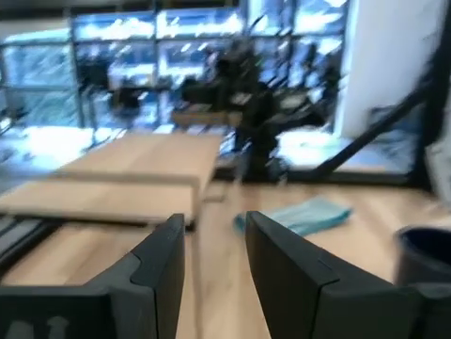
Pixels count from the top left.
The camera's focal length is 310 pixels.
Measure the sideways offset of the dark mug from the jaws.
28.0 cm right.

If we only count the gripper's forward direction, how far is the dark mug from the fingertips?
About 19.4 cm.

